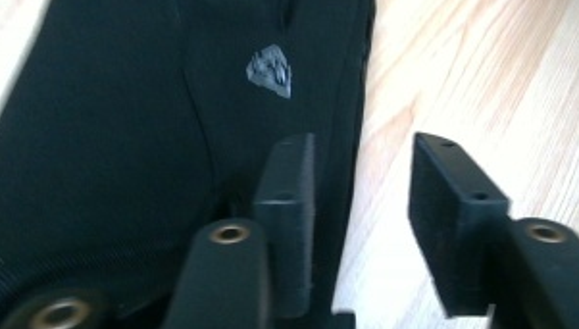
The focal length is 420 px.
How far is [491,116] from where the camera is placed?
0.169 metres

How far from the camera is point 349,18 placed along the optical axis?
0.556ft

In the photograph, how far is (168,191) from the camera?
0.134 meters

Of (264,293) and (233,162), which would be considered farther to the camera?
(233,162)

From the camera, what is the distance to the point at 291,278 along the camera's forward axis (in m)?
0.082

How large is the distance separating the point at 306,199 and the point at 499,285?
40mm

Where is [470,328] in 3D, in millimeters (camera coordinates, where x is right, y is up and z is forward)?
(62, -57, 136)

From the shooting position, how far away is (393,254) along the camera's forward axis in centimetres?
14.2

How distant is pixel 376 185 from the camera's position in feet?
0.493

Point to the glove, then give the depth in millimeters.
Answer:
(149, 91), 145 millimeters

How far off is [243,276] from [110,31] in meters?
0.118

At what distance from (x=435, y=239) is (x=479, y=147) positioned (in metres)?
0.091

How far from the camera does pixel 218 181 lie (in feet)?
0.453

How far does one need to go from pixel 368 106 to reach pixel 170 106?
0.073 m

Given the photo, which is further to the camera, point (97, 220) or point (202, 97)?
point (202, 97)

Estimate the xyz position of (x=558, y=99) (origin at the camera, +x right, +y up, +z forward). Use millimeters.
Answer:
(122, 30, 178)

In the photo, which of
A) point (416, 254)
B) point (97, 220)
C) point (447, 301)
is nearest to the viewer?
point (447, 301)

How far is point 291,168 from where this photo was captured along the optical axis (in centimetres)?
9.0
